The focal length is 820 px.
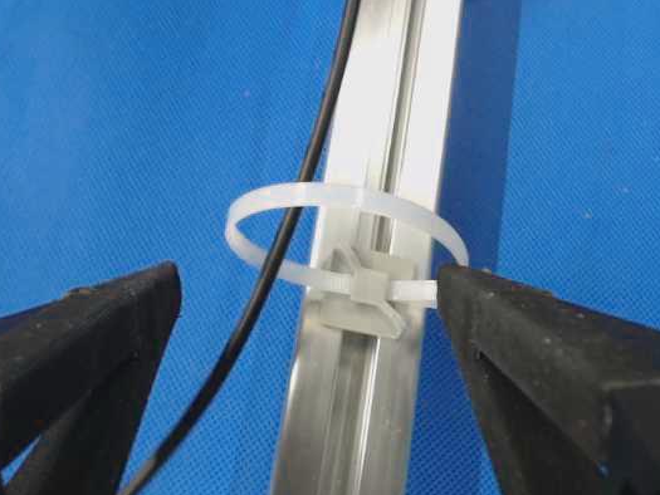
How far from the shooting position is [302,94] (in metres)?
0.237

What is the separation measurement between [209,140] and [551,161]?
97mm

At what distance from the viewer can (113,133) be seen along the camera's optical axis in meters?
0.229

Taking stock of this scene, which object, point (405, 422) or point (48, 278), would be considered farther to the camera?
point (48, 278)

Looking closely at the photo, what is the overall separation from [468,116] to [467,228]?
35mm

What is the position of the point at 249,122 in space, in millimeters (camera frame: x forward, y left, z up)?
(232, 23, 36)

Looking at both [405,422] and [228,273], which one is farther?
[228,273]

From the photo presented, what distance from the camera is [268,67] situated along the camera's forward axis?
9.44 inches

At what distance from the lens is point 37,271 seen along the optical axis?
0.212m

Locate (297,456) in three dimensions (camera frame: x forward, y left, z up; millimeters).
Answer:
(166, 7, -43)

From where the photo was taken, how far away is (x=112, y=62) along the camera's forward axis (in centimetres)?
23.8

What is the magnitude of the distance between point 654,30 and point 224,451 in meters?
0.178

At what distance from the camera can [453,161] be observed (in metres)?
0.231

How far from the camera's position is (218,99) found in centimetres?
23.5

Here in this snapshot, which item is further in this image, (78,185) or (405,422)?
(78,185)

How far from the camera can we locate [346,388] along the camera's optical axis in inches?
6.84

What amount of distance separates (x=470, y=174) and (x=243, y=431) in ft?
0.310

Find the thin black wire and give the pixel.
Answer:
[268, 274]
